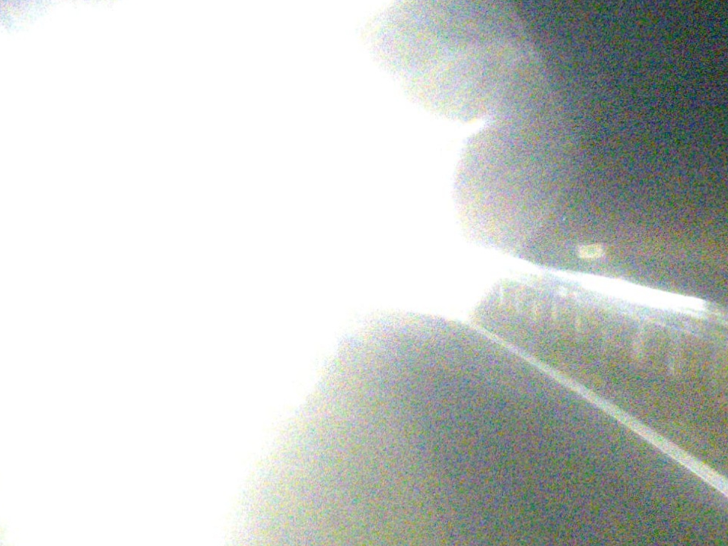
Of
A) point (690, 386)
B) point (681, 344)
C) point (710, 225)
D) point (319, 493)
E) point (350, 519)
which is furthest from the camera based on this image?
point (710, 225)

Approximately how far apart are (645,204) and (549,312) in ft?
26.6

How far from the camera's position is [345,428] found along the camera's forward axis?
1725cm

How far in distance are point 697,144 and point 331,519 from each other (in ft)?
107

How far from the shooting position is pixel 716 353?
74.2ft

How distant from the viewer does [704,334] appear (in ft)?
69.1

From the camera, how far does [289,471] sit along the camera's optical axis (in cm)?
1422

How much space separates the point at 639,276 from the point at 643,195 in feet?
31.2

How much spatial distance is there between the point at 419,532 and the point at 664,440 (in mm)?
4655

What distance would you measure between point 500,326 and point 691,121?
17149 millimetres

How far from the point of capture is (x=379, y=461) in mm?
14432

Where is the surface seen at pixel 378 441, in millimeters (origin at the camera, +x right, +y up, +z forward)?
(87, -1028, 15996)

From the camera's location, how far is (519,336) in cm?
2705

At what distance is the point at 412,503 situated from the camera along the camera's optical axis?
12995mm

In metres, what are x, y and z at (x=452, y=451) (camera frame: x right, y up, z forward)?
(0.52, -1.05, 15.40)

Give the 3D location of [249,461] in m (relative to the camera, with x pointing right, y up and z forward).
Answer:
(-0.65, -1.07, 14.90)

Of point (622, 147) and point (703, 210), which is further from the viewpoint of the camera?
point (622, 147)

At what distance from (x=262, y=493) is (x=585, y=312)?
686 inches

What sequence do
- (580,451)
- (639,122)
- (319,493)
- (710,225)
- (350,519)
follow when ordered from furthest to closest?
(639,122)
(710,225)
(580,451)
(319,493)
(350,519)

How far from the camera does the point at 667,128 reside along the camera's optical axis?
150 feet

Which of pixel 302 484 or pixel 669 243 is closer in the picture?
pixel 302 484

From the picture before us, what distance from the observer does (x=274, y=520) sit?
12.0m

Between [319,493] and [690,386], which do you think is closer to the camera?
[319,493]
